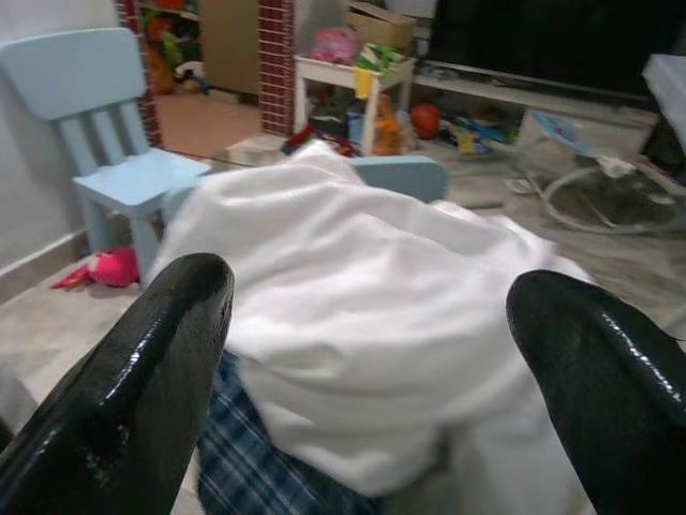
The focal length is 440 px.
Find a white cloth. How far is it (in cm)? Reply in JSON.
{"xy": [370, 333], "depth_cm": 24.4}
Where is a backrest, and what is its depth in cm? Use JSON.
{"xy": [608, 370], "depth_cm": 6.9}
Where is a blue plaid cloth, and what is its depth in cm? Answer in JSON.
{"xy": [249, 477], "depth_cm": 25.3}
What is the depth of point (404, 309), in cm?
25.9
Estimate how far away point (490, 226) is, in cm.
32.5
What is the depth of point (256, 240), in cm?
30.1
